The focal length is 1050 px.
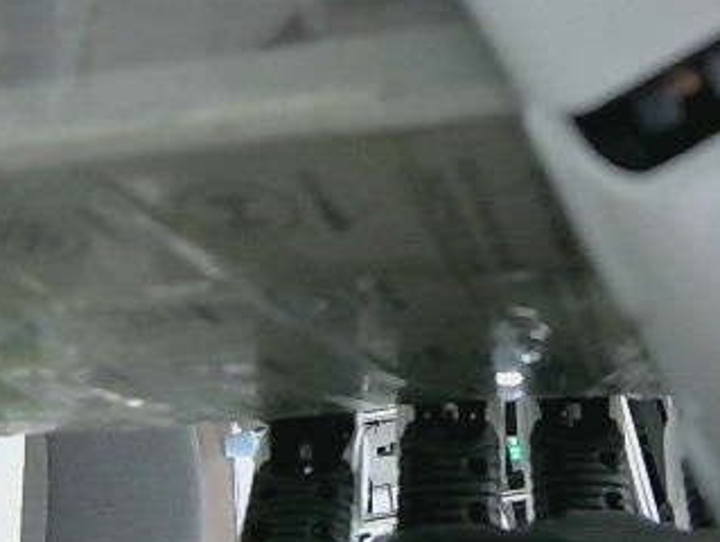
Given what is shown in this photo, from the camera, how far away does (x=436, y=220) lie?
0.366 ft

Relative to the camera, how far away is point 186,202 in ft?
0.366

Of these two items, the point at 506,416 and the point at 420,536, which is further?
the point at 506,416

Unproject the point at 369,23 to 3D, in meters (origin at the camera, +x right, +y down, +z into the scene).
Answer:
(0.001, -0.024, 0.102)

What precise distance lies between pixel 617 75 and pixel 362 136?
0.091ft

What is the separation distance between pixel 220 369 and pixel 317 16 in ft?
0.229

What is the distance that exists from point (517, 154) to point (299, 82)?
22mm

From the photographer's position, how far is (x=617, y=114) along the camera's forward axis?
0.080 m

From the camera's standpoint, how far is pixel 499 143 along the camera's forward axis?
97 millimetres

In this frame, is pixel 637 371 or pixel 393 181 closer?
pixel 393 181

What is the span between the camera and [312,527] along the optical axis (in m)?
0.162

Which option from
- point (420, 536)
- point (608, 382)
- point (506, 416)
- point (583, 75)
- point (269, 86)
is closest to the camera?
point (583, 75)

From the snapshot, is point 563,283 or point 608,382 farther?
point 608,382

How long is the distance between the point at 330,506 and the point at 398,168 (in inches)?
3.13

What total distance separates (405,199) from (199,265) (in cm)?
3.0

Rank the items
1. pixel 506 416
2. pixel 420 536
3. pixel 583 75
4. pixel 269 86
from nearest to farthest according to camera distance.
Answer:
pixel 583 75 < pixel 269 86 < pixel 420 536 < pixel 506 416

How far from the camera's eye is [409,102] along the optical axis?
0.096 metres

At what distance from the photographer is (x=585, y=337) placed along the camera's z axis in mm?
140

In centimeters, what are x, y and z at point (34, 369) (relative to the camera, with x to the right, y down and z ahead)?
(-4.8, 1.4, 16.1)

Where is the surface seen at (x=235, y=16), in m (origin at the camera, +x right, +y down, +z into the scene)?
(-0.012, -0.026, 0.106)

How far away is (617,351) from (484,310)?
25mm

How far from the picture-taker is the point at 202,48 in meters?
0.105

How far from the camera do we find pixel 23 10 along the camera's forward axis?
0.116 metres
